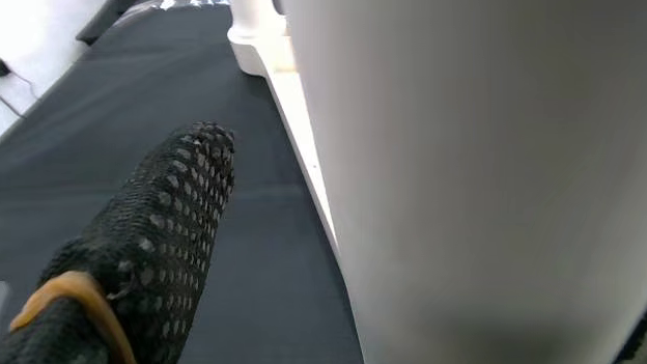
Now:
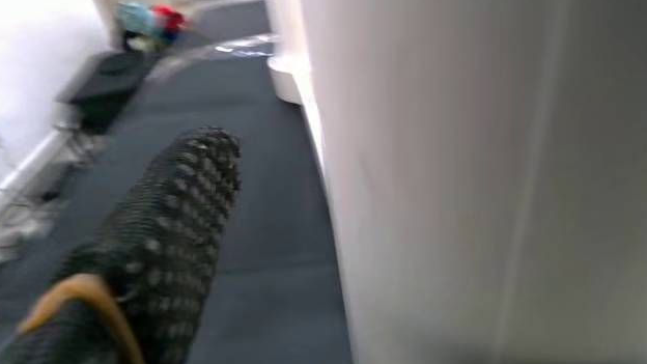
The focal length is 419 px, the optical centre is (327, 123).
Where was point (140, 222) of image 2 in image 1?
on the gripper
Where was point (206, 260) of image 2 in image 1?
on the gripper
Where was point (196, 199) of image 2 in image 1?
on the gripper
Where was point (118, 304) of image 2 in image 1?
on the gripper
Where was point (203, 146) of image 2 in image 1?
on the gripper
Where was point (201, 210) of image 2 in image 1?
on the gripper
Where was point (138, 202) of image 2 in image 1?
on the gripper
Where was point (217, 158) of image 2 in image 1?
on the gripper
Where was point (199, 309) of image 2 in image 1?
on the gripper
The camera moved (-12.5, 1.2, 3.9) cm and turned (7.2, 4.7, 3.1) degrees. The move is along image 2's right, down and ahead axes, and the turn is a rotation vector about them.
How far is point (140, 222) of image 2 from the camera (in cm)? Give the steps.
In image 1: it moves with the camera, so can't triangulate
Estimated depth ≈ 6.3 cm
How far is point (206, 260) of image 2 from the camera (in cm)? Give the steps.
In image 1: it moves with the camera, so can't triangulate
Estimated depth ≈ 7.0 cm
